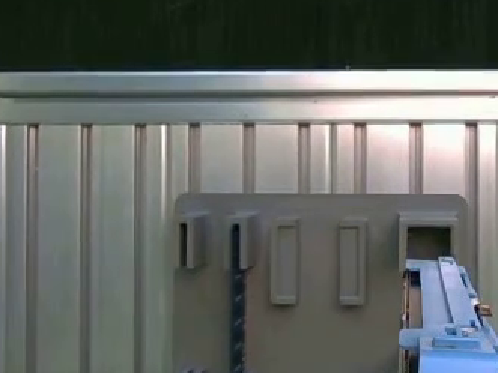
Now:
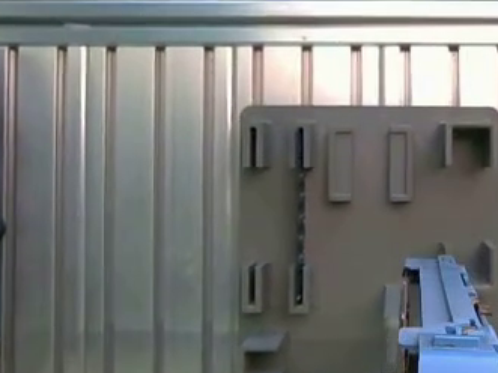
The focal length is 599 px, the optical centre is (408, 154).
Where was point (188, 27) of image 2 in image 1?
[120, 102]
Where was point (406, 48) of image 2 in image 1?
[362, 126]
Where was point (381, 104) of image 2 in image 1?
[332, 191]
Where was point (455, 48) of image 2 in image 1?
[417, 125]
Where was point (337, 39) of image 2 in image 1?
[283, 116]
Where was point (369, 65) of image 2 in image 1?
[319, 145]
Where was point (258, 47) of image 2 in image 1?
[194, 125]
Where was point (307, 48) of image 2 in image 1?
[249, 126]
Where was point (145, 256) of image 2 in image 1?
[70, 359]
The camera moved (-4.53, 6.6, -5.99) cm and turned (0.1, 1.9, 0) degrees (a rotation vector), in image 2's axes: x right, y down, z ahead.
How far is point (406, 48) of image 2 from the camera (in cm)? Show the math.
In image 1: (362, 126)
Lens distortion: small
Without the rotation = (362, 126) rotated by (-0.1, -1.9, 0) degrees = (342, 127)
Disparity in y = 127 − 48 = 79 px
Pixels from centre = 127 − 154 = -27 px
Depth = (focal length × move down − pixels from centre × move ahead) ÷ disparity = (599 × 6.6 − (-27) × (-5.99)) ÷ 79 = (3953.4 − 161.73) ÷ 79 = 3791.67 ÷ 79 = 48.0 cm
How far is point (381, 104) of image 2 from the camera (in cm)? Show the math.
In image 1: (332, 191)
Lens distortion: small
Without the rotation = (332, 191) rotated by (-0.1, -1.9, 0) degrees = (312, 192)
Disparity in y = 192 − 104 = 88 px
Pixels from centre = 192 − 154 = 38 px
Depth = (focal length × move down − pixels from centre × move ahead) ÷ disparity = (599 × 6.6 − 38 × (-5.99)) ÷ 88 = (3953.4 − (-227.62)) ÷ 88 = 4181.02 ÷ 88 = 47.5 cm
